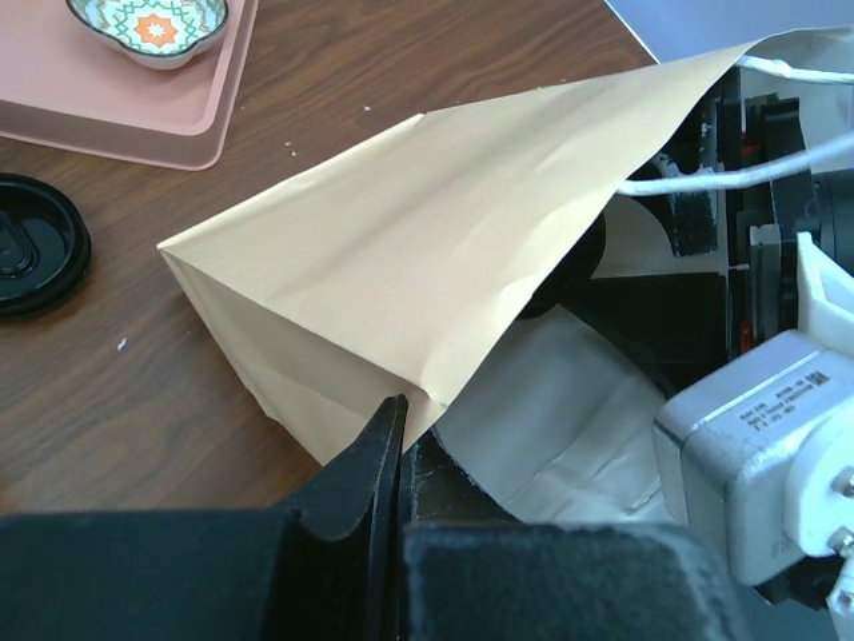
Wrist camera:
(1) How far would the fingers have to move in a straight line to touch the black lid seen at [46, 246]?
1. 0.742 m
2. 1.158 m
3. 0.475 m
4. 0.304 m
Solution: 4
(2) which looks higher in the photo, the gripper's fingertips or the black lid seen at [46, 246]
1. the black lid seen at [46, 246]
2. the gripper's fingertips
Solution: 1
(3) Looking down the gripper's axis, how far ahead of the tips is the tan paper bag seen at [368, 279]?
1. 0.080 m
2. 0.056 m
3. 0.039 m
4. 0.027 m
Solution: 3
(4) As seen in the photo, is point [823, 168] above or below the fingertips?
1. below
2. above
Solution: 2
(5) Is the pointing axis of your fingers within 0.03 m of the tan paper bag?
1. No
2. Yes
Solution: 2
